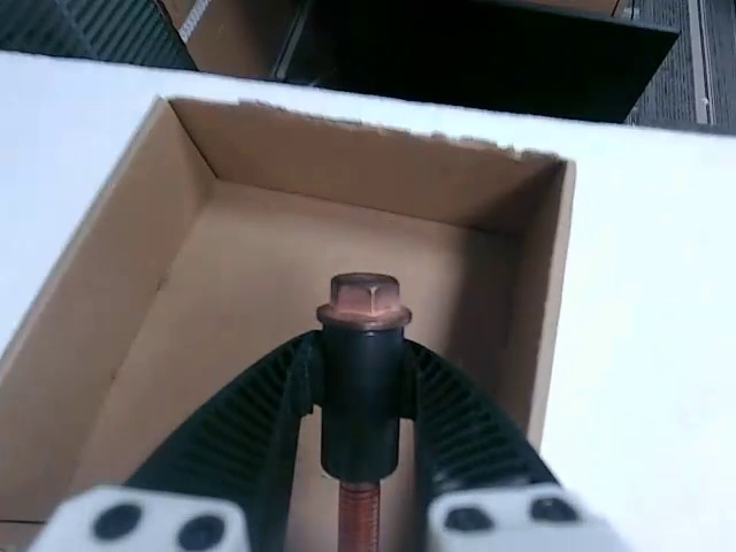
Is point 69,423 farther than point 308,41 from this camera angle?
No

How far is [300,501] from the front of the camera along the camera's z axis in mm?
181

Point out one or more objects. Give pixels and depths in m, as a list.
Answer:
- sleeved bolt (366, 301): 0.119 m
- cardboard box (541, 288): 0.171 m

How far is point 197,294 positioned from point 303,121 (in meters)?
0.088

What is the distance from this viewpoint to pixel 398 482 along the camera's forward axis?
18.3cm

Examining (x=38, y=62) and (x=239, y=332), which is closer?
(x=239, y=332)

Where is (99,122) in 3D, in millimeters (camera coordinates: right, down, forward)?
(-153, -84, 285)

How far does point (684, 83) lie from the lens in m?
1.270

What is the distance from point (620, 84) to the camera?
3.057 ft

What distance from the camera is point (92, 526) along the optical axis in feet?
0.231

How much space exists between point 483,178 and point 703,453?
126mm

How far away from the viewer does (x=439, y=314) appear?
0.212 meters

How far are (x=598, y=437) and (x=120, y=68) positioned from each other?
0.317m

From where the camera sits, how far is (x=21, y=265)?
0.244m

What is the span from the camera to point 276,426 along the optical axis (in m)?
0.097

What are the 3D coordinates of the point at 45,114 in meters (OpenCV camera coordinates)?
(-0.188, -0.091, 0.293)

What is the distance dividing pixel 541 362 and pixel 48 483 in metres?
0.169

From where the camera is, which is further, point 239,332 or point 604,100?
point 604,100
